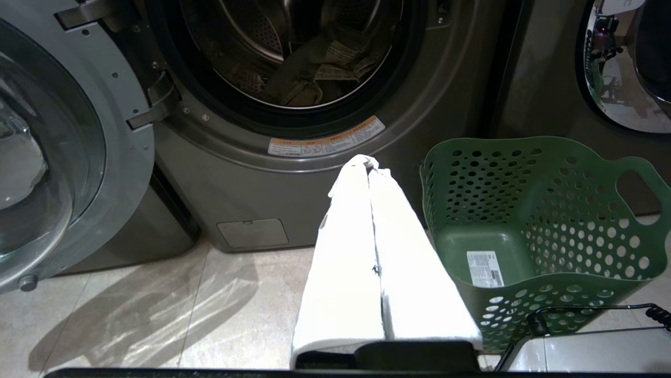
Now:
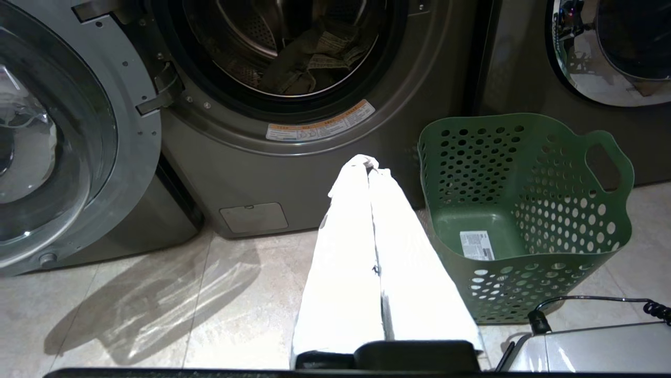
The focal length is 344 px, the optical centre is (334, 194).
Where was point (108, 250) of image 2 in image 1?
[100, 260]
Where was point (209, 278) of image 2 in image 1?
[204, 294]
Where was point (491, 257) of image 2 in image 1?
[500, 280]
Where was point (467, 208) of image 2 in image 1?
[475, 226]
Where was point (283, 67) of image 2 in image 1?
[288, 76]
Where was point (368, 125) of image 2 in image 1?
[377, 143]
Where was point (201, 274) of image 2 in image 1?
[195, 289]
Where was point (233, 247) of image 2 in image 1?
[230, 261]
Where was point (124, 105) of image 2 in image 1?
[113, 119]
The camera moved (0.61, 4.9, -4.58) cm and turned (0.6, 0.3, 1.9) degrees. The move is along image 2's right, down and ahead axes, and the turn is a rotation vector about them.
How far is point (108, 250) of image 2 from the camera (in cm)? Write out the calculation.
In image 1: (100, 260)
Lens distortion: small
Without the rotation = (100, 260) rotated by (-0.6, -0.3, -1.9) degrees = (99, 272)
Shift in y = 272 - 250 = 22 px
Pixels from centre = 272 - 194 = 78 px
Depth = (focal length * move down - pixels from centre * move ahead) / shift = (344 * 4.9 - 78 * (-4.58)) / 22 = (1685.6 - (-357.24)) / 22 = 2042.84 / 22 = 92.9 cm
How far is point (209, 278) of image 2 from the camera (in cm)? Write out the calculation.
In image 1: (204, 294)
Lens distortion: small
Without the rotation = (204, 294) rotated by (-0.6, -0.3, -1.9) degrees = (205, 302)
Shift in y = 302 - 278 = 24 px
Pixels from centre = 302 - 194 = 108 px
Depth = (focal length * move down - pixels from centre * move ahead) / shift = (344 * 4.9 - 108 * (-4.58)) / 24 = (1685.6 - (-494.64)) / 24 = 2180.24 / 24 = 90.8 cm
